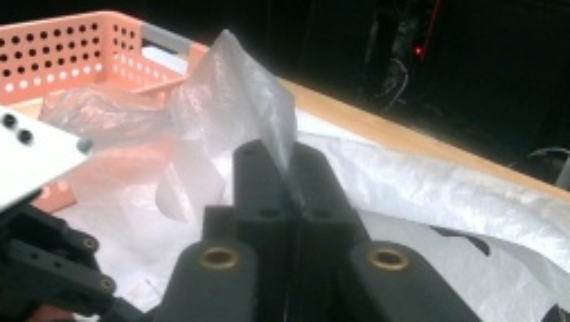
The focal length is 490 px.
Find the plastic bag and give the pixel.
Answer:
(233, 109)

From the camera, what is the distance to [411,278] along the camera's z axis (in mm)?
69

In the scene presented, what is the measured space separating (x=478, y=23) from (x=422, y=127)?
404 mm

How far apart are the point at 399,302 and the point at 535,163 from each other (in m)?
1.817

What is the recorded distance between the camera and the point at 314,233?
0.079 metres

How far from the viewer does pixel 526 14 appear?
1634 mm

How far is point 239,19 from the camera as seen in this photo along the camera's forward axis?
1.505 metres

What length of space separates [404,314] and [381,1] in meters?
1.764

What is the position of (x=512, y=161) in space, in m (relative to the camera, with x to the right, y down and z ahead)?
(0.763, 0.000, 1.737)

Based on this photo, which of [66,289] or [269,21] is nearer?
[66,289]

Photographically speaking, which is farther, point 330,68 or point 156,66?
point 330,68

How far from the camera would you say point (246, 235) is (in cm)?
8.0

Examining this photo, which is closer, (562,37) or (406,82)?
(562,37)

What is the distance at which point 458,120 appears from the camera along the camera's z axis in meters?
1.909

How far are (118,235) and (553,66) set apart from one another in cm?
159.9

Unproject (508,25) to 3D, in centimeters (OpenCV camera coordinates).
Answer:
(72.8, -44.5, 169.2)

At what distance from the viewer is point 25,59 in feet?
1.563

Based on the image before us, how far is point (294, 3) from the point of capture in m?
1.569
